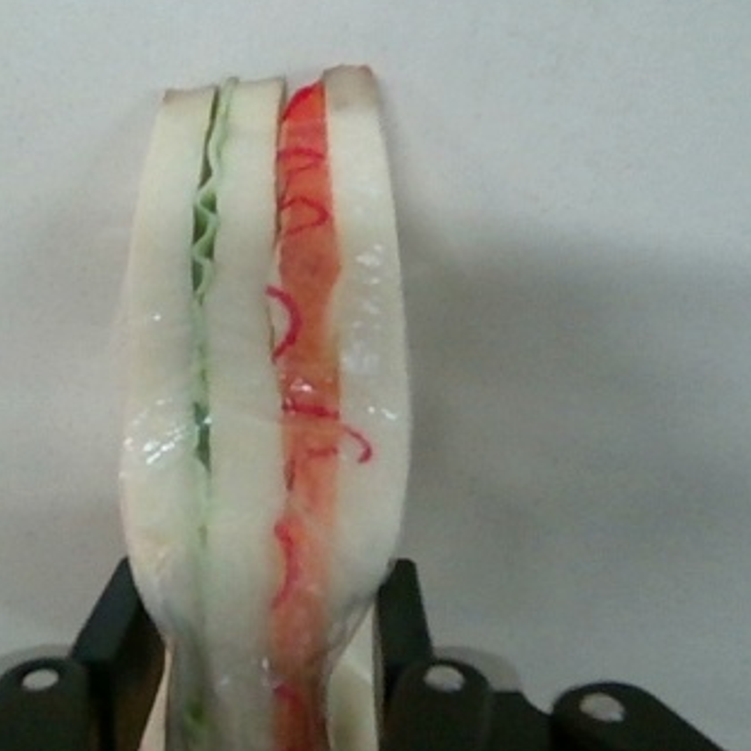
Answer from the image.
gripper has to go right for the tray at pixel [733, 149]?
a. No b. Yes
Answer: b
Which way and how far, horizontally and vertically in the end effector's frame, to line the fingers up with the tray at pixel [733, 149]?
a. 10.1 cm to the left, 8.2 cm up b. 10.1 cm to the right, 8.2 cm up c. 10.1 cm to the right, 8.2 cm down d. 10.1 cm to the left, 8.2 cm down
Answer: b
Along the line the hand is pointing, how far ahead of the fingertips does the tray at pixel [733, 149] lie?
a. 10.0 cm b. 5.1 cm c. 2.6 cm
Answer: b
